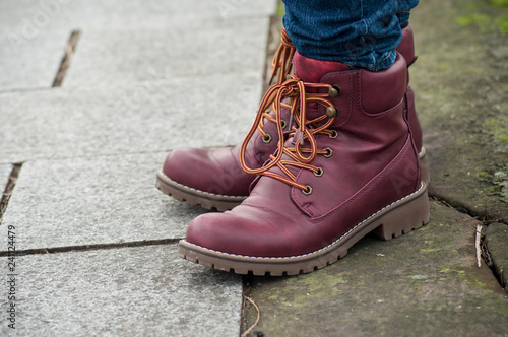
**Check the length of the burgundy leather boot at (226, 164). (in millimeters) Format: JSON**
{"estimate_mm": 309}

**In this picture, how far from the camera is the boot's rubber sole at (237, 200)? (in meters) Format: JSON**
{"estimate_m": 1.012}

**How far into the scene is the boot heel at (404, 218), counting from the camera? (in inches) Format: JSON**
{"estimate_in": 37.7}

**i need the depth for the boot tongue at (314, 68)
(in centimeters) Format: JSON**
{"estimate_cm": 91.7}

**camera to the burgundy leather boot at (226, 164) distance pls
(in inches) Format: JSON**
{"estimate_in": 39.9}

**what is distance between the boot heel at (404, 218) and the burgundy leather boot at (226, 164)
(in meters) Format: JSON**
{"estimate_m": 0.202}

